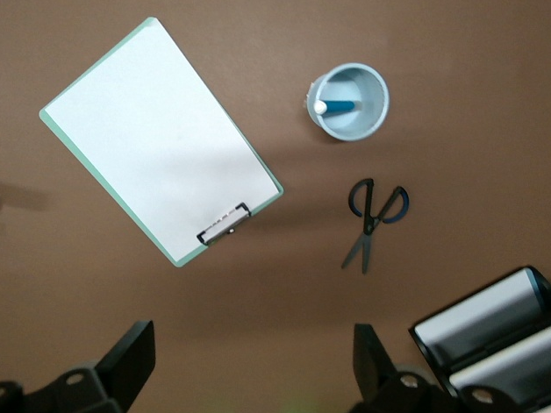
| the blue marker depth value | 17.4 in. |
